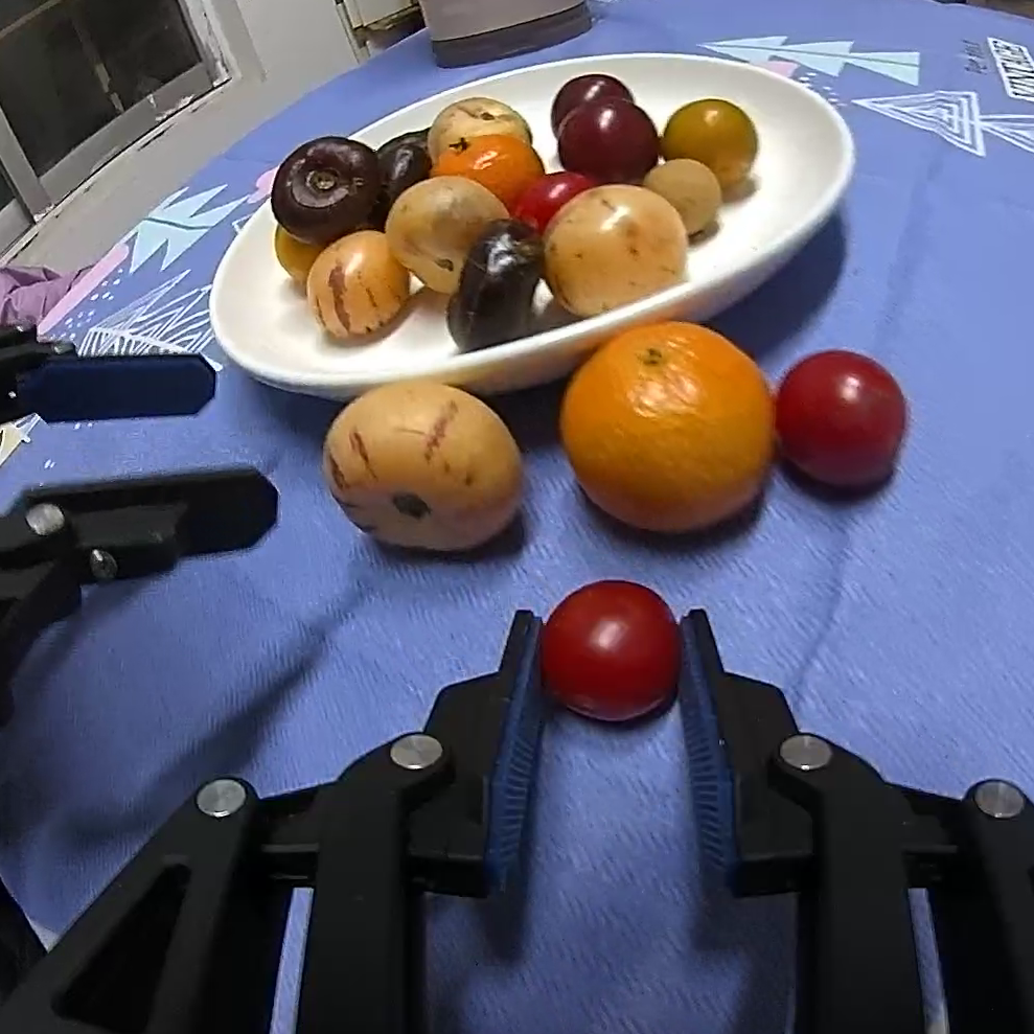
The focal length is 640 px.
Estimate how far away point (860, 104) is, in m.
0.295
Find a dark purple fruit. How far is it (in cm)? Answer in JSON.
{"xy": [329, 183], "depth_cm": 19.5}
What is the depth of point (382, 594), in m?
0.153
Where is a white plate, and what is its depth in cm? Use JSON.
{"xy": [265, 324], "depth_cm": 21.7}
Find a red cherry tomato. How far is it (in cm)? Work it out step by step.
Position in the image: (607, 641)
Opposite edges: (610, 580), (610, 720)
Size in the image = 720 - 580 = 140 px
Physical size: about 2.6 cm
Distance from the camera = focal length * physical size / size in the image = 640 * 2.6 / 140 = 11.9 cm
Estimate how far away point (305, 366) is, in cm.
20.3
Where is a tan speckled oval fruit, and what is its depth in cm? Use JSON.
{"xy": [421, 466], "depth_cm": 12.8}
